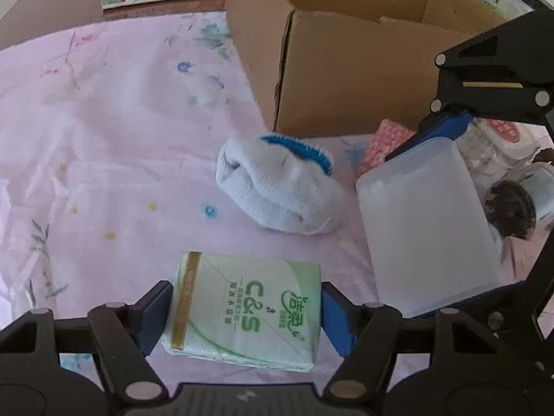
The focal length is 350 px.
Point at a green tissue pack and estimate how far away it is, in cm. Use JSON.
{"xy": [235, 310], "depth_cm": 14.0}
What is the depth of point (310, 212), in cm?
18.8
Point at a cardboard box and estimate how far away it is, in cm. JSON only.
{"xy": [338, 38], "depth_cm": 19.3}
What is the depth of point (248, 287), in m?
0.146
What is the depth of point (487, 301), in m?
0.103
